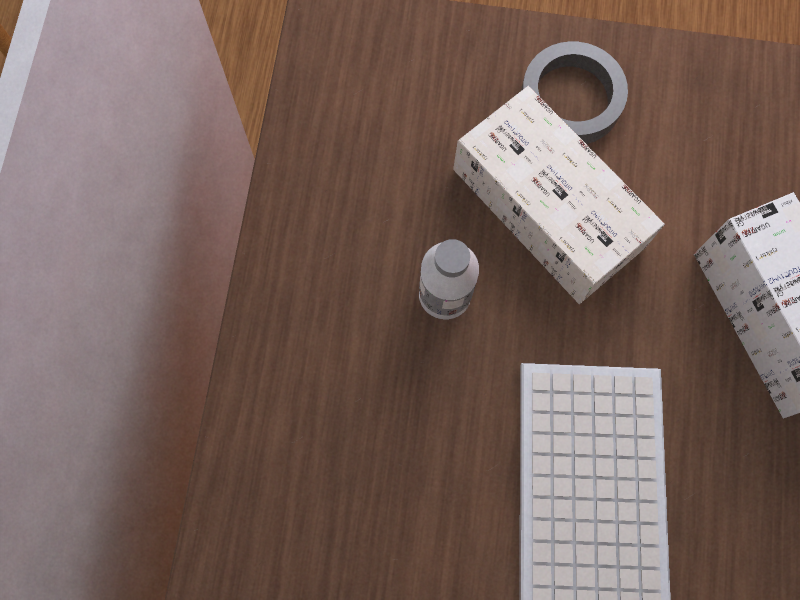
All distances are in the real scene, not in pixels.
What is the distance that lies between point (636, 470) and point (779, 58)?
46.7cm

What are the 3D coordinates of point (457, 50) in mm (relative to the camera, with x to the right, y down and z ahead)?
(60, -262, 934)

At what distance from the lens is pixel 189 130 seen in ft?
3.519

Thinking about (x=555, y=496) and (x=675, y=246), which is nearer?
(x=555, y=496)

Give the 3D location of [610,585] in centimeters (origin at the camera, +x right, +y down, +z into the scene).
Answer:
(18.3, 24.8, 77.1)

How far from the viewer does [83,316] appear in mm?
822

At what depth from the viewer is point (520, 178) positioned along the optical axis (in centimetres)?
82.2

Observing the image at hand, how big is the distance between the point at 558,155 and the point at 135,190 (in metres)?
0.429

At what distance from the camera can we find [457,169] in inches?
34.86

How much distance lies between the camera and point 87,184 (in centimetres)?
78.9

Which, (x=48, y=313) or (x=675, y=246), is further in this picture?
(x=675, y=246)

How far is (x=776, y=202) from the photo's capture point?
78.5cm

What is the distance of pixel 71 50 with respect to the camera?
719 millimetres

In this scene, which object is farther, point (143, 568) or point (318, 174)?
point (143, 568)

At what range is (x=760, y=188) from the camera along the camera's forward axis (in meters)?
0.893

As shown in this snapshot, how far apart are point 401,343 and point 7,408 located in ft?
1.136

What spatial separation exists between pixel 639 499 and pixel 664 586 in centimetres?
7.6

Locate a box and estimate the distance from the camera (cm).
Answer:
(555, 194), 81.8 cm
